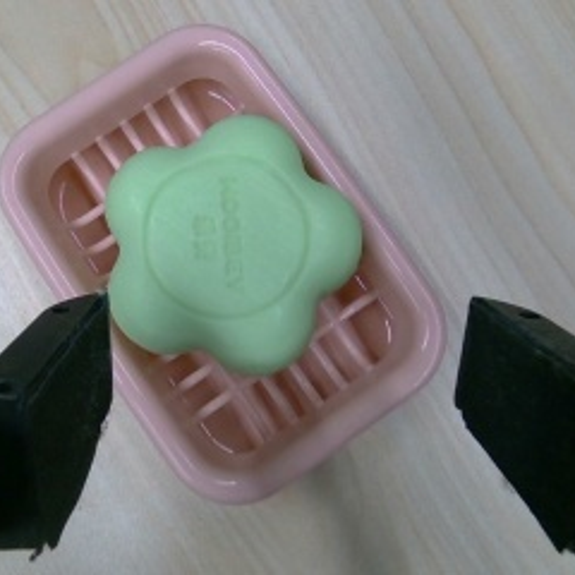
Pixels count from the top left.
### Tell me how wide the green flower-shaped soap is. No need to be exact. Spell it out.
six centimetres

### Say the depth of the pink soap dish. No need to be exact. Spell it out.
fifteen centimetres

